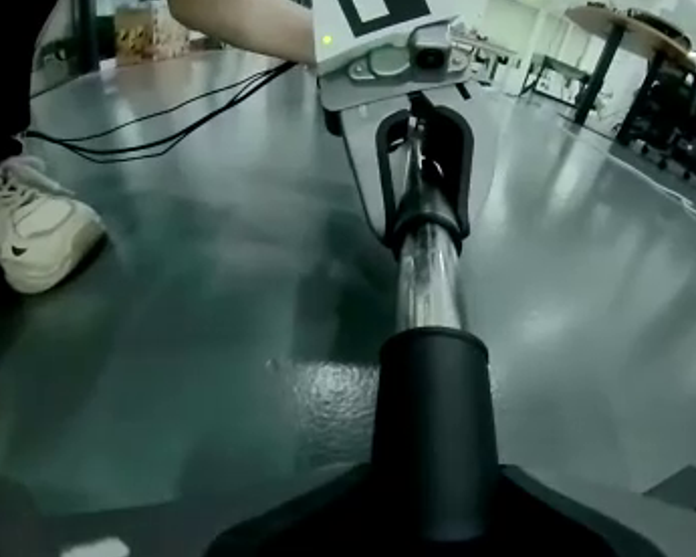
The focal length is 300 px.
The depth of point <666, 372> is 173 millimeters.
The distance between the lens and point <380, 116> is 212 millimeters.
For point <652, 152> versus point <690, 87>, closer to the camera is point <690, 87>.
The camera sees point <644, 93> at a depth of 1271 millimeters.
As the crow flies, point <462, 81> to point <690, 87> is 2193 millimeters.
